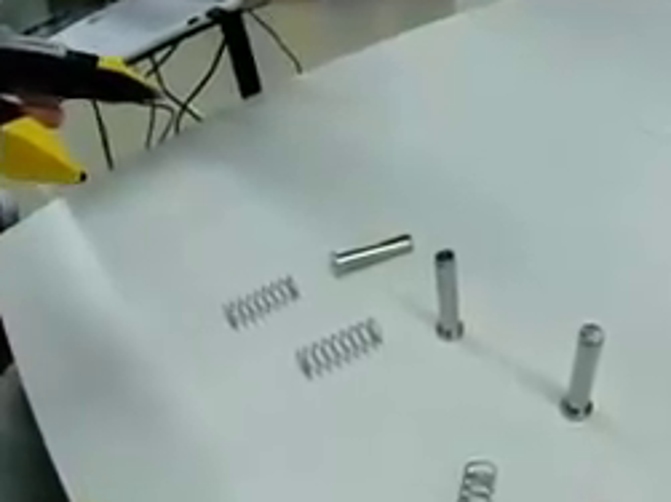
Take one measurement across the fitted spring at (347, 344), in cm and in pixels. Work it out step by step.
True size ~ 5.6 cm
Endpoints: (299, 367), (382, 329)
Size in pixels = sqrt((382 - 299)**2 + (367 - 329)**2) = 91 px
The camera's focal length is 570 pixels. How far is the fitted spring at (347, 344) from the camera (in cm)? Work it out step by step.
Depth = focal length * true size / size in pixels = 570 * 5.6 / 91 = 35.1 cm
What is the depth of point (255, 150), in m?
0.589
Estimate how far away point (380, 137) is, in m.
0.560
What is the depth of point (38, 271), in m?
0.491
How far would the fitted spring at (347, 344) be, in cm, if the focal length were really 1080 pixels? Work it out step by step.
Depth = focal length * true size / size in pixels = 1080 * 5.6 / 91 = 66.5 cm
